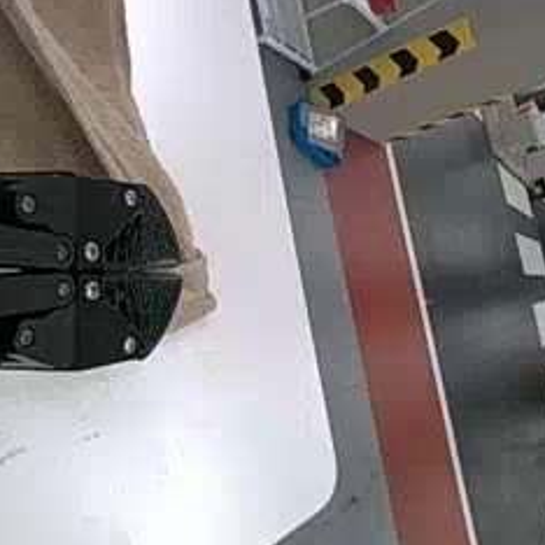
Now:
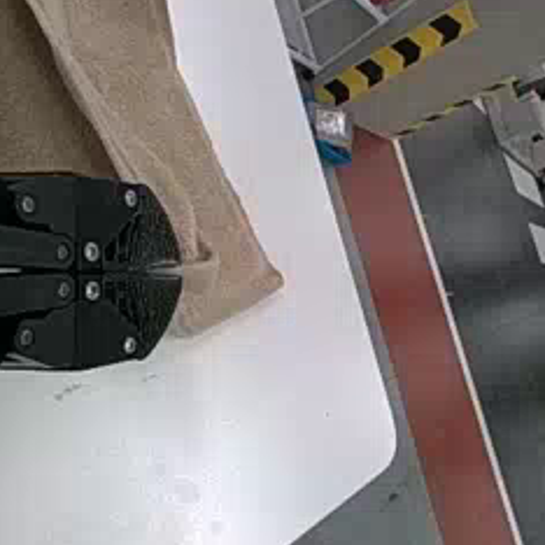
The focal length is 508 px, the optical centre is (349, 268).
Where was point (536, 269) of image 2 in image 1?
[519, 279]
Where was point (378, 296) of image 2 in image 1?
[356, 301]
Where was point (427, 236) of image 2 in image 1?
[411, 242]
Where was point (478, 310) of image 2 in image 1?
[457, 319]
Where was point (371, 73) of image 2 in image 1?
[367, 80]
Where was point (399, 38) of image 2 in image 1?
[397, 48]
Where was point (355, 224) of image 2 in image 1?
[339, 228]
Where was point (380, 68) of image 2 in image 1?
[376, 76]
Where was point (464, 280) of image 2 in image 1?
[445, 288]
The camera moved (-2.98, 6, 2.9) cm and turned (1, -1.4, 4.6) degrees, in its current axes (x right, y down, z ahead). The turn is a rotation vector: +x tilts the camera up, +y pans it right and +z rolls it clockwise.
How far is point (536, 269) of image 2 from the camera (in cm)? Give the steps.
Match in image 1: (519, 279)
Lens distortion: small
With the camera's turn undone = (519, 279) rotated by (-1, 1.4, -4.6) degrees = (534, 274)
Shift in y = 274 - 269 = 5 px, too small to triangulate
Depth ≈ 592.4 cm
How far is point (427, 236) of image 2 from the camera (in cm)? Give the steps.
Match in image 1: (411, 242)
Lens distortion: small
With the camera's turn undone = (411, 242) rotated by (-1, 1.4, -4.6) degrees = (422, 245)
Shift in y = 245 - 236 = 9 px, too small to triangulate
Depth ≈ 320.9 cm
